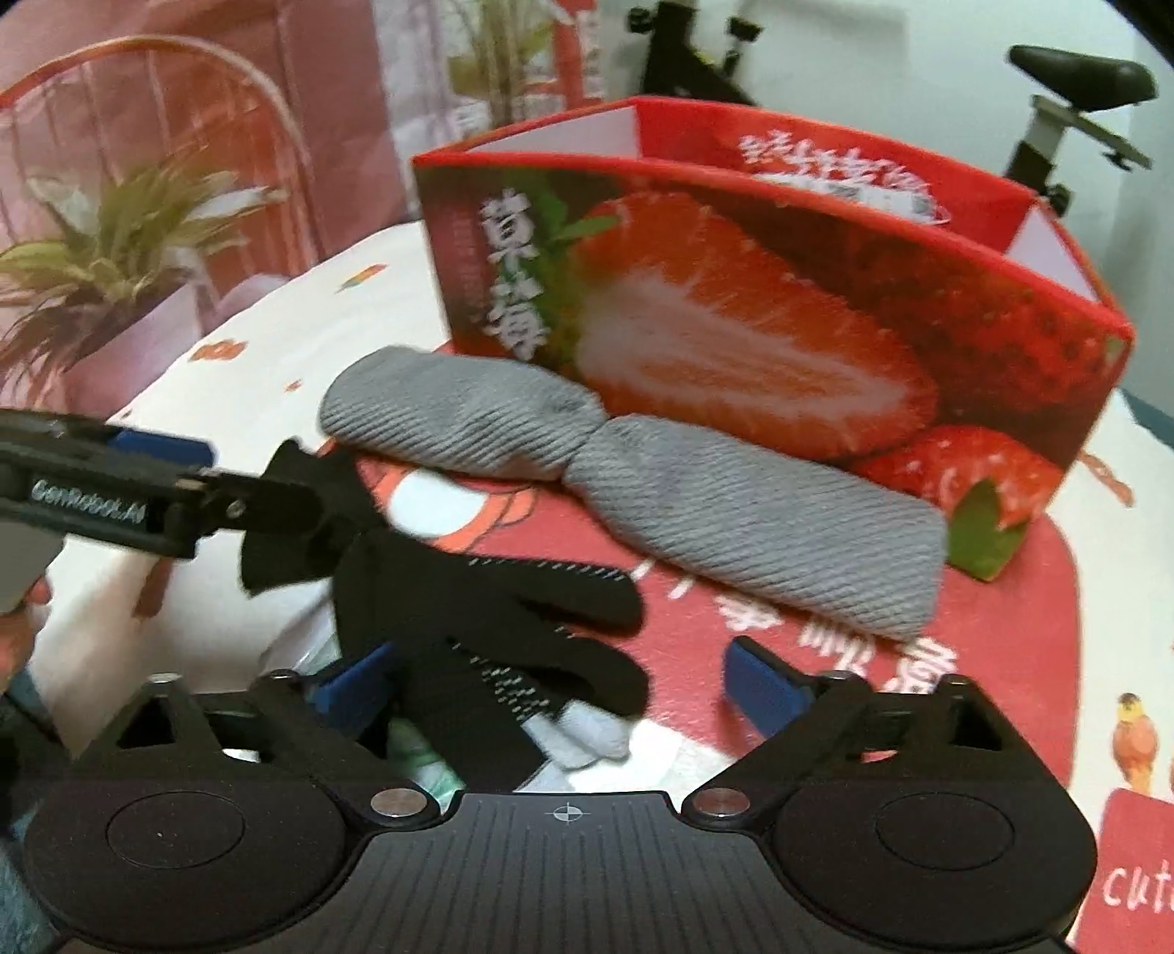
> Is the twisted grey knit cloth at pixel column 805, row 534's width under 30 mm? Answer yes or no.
no
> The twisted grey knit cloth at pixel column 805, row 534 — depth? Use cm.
~17.9 cm
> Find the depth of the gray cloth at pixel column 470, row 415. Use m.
~0.232 m
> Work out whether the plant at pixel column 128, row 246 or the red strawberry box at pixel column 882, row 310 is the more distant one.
the plant
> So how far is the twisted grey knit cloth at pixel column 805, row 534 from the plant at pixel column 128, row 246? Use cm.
~49.6 cm
